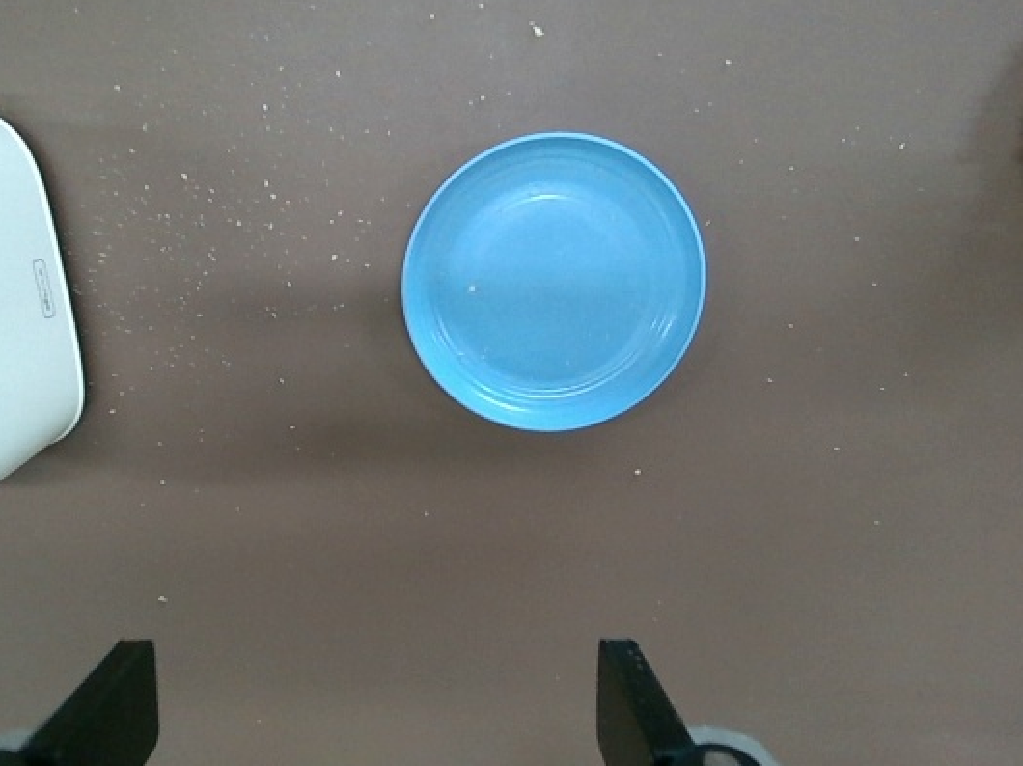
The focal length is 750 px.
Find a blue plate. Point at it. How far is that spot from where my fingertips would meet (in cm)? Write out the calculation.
Where the fingertips would meet: pixel (380, 655), depth ≈ 16.4 cm
Blue plate: pixel (556, 253), depth ≈ 49.8 cm
Ahead = object depth - fingertip depth = 49.8 - 16.4 = 33.4 cm
Right of the fingertips ≈ 9.6 cm
Down from the fingertips ≈ -14.1 cm
Distance = √(ahead² + right² + down²) = √(33.4² + 9.6² + (-14.1)²) = 37.5 cm
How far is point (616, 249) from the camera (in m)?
0.495
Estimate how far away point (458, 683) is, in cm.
61.0
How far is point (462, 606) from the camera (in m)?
0.588
